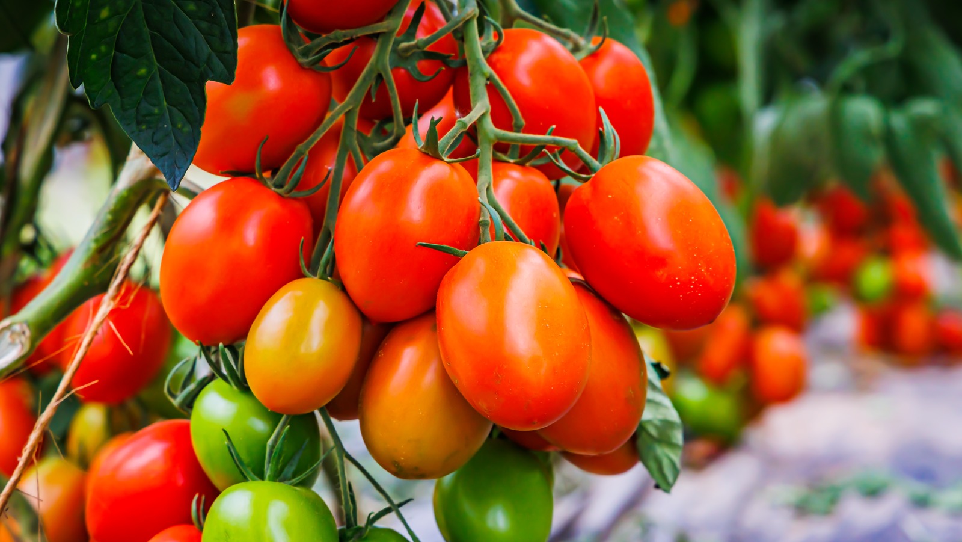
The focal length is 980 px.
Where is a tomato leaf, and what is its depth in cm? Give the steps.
Pixel: (660, 434)
Edge pixels: (647, 354), (666, 492)
Size in the image = sqrt((666 - 647)^2 + (492 - 354)^2) = 139 px
Physical size: about 5.3 cm
Depth = focal length * physical size / size in the image = 980 * 5.3 / 139 = 37.4 cm
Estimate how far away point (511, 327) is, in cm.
28.5
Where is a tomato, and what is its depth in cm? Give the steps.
Pixel: (513, 335)
Edge pixels: (484, 245), (543, 426)
Size in the image = sqrt((543 - 484)^2 + (426 - 245)^2) = 190 px
Physical size: about 5.6 cm
Depth = focal length * physical size / size in the image = 980 * 5.6 / 190 = 28.9 cm
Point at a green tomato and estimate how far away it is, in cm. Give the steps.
Pixel: (246, 435)
Edge pixels: (190, 420), (320, 455)
Size in the image = sqrt((320 - 190)^2 + (455 - 420)^2) = 135 px
Physical size: about 4.6 cm
Depth = focal length * physical size / size in the image = 980 * 4.6 / 135 = 33.4 cm
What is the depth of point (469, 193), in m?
0.308
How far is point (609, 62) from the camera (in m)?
0.367
